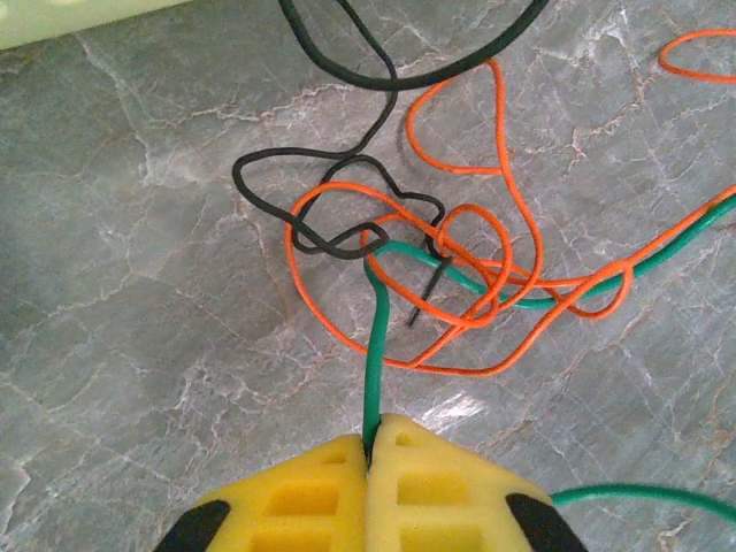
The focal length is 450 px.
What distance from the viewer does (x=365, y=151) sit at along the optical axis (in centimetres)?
12.9

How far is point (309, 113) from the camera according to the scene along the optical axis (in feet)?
0.406

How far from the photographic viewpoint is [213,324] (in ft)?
0.406

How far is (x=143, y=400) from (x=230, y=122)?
78mm

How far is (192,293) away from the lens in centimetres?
12.1

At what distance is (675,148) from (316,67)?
0.130 m

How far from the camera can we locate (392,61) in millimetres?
128

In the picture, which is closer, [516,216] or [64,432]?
[64,432]

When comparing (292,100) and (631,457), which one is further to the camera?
(631,457)

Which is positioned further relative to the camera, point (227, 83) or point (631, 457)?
point (631, 457)

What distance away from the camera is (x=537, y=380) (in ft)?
0.508

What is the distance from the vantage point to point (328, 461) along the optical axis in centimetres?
7.5

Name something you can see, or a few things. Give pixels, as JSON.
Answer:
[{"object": "black cable", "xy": [247, 190]}, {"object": "green cable", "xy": [376, 346]}, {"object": "orange cable", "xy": [298, 283]}]

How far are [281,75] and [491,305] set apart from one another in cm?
9.0

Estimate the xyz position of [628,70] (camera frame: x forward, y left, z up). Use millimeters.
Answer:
(150, -89, 69)

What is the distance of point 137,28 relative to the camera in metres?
0.110

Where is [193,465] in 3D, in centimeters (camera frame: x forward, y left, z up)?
(12.7, 4.7, -5.3)

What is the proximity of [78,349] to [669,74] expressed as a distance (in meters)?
0.204
